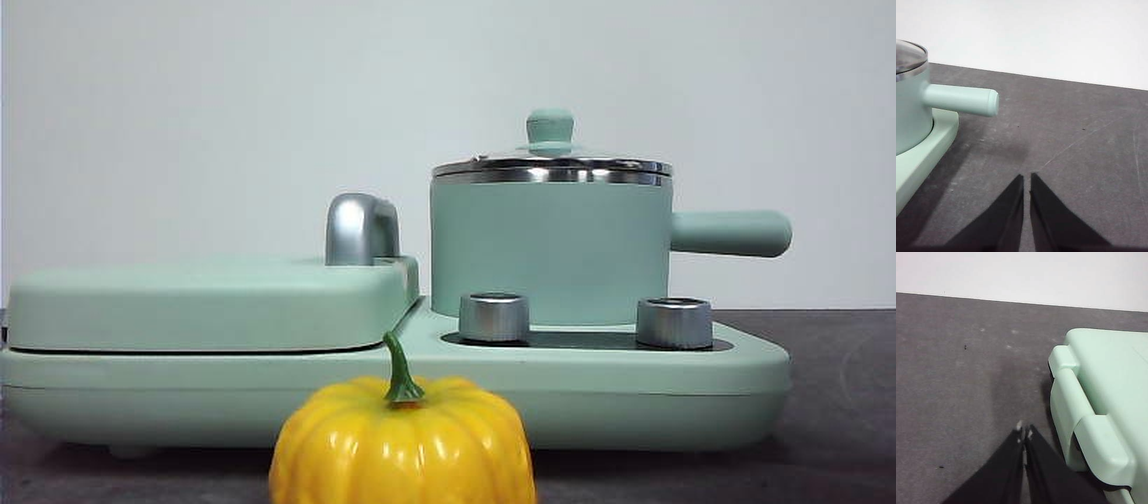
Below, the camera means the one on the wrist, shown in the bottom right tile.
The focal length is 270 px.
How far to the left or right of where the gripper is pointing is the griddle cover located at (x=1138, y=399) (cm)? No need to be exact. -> Right by 9 cm.
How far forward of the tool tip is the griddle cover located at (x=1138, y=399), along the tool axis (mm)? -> 95 mm.
